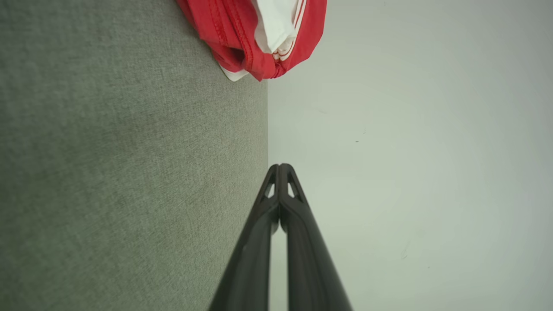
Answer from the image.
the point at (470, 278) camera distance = 50.1 centimeters
